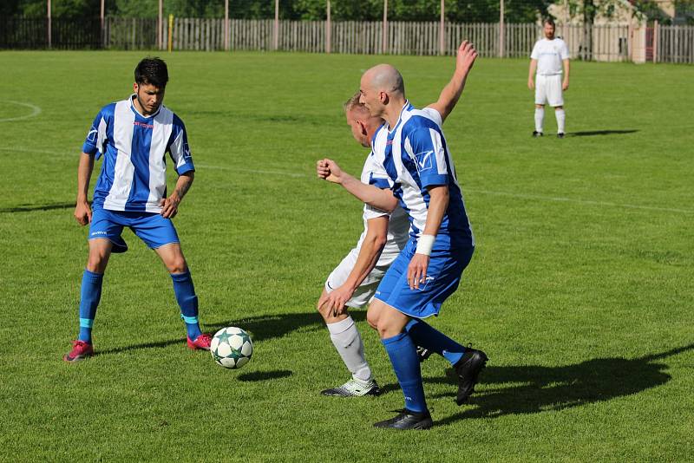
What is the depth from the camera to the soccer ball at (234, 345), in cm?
755.5
